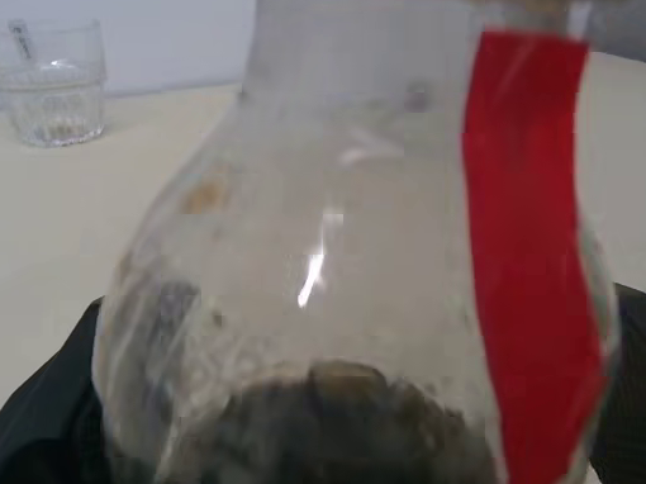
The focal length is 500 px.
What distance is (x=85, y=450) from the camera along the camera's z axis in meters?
0.06

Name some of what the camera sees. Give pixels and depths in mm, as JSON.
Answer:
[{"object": "dark drink", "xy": [336, 464], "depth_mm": 46}]

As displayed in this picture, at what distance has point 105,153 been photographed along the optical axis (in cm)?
35.9

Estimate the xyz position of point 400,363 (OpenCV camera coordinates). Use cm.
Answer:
(1.0, 1.6, 6.6)

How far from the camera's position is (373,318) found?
0.226 feet

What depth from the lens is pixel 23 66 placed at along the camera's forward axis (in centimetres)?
34.6

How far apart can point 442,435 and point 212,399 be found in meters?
0.02

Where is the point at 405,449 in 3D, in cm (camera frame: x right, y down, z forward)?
(0.8, 2.0, 4.8)

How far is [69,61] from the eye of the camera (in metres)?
0.36

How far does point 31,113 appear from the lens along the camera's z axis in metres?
0.36

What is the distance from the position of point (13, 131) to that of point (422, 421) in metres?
0.44

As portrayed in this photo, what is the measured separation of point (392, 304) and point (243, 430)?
31 mm

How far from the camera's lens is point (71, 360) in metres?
0.07

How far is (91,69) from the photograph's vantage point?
37.6 centimetres
